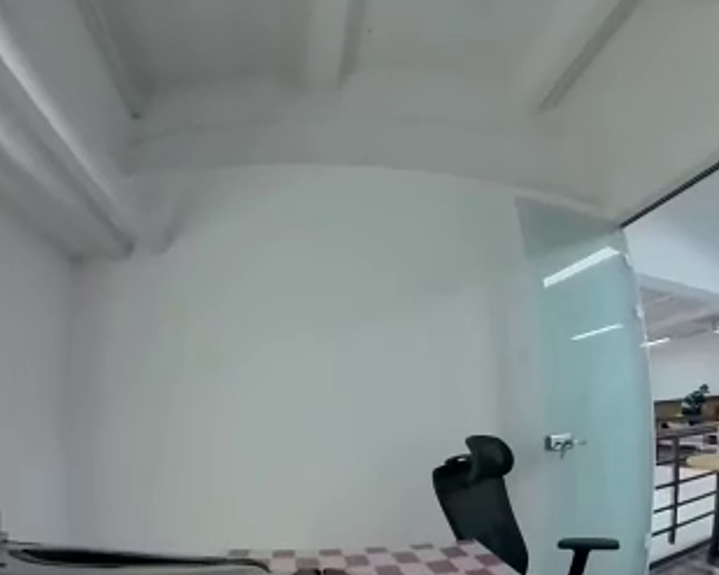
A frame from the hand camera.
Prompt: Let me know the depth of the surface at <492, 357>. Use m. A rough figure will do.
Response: about 1.68 meters

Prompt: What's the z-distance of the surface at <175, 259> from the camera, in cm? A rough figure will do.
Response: about 161 centimeters

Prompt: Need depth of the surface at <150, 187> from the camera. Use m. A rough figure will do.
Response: about 1.75 meters

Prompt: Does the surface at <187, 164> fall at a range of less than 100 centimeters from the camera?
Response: no

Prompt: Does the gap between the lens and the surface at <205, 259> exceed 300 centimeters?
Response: no

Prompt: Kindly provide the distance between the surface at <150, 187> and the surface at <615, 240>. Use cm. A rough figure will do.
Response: about 276 centimeters

